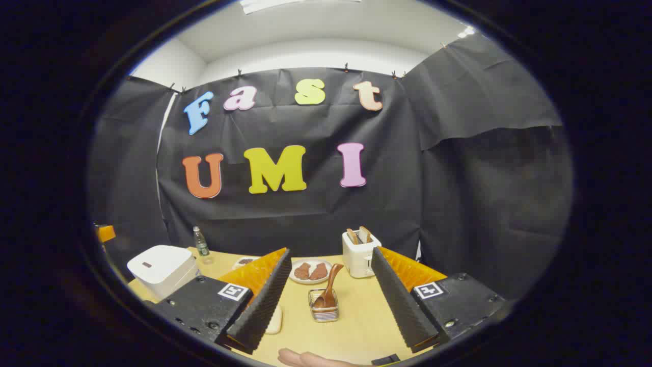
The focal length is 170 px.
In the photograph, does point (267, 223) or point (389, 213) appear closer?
point (267, 223)

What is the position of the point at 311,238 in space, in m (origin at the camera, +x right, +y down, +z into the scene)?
(-0.104, 0.379, 0.990)

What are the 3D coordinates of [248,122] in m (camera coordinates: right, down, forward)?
(-0.487, -0.448, 0.856)

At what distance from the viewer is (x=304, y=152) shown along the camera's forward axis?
945 millimetres

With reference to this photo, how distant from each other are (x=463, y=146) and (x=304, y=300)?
3.467 feet

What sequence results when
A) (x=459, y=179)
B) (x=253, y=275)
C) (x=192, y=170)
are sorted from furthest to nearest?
(x=192, y=170) → (x=459, y=179) → (x=253, y=275)

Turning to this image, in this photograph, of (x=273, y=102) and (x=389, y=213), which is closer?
(x=273, y=102)

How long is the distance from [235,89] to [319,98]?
0.615 metres

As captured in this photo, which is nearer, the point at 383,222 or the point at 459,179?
the point at 459,179

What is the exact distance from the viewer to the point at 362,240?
0.640 metres

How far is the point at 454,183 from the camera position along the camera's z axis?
2.345 feet

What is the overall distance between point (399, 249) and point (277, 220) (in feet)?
2.857

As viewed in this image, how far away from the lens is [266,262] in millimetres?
112

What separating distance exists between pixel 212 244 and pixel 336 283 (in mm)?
865

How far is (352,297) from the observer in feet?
1.421

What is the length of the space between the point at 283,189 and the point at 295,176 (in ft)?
0.371

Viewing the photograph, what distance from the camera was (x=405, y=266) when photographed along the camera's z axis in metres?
0.099

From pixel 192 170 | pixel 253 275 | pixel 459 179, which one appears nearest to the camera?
pixel 253 275

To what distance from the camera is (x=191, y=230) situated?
78.6cm

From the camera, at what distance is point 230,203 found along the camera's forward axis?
2.867 feet

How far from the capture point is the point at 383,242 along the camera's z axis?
1.035 meters

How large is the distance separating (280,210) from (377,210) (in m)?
0.622

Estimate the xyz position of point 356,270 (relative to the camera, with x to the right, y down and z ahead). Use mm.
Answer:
(111, 369, 546)
